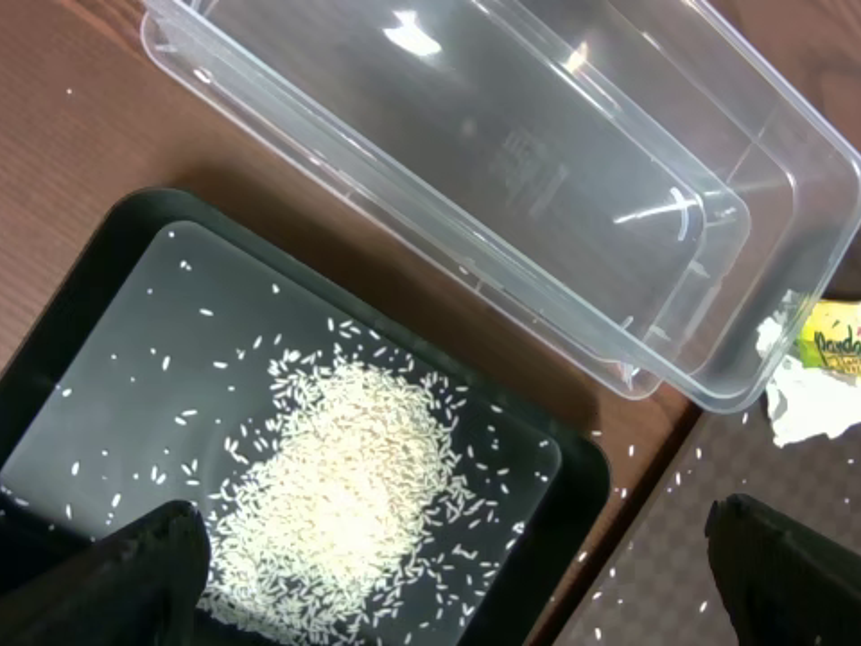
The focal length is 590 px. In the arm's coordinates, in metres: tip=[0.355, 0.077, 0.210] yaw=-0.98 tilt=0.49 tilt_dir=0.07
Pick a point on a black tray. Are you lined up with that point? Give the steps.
Black tray: at (83, 404)
Spot straight below the gripper: (343, 375)
Gap right in the picture ≈ -0.122 m
Gap up in the picture ≈ -0.012 m
Picture right, in the arm's axes = (cos(yaw), sin(yaw)) = (cos(-0.98), sin(-0.98)) = (0.557, -0.830)
Picture up, in the arm's axes = (-sin(yaw), cos(yaw)) = (0.830, 0.557)
Move = gap right * picture right + gap up * picture up = -0.122 * (0.557, -0.830) + (-0.012) * (0.830, 0.557) = (-0.078, 0.095) m
Target = tip + move = (0.355, 0.077) + (-0.078, 0.095) = (0.277, 0.172) m
Distance to move = sqrt((-0.078)^2 + 0.095^2) = 0.123 m
Lined up (within 0.02 m)? 0.123 >= 0.02, so no
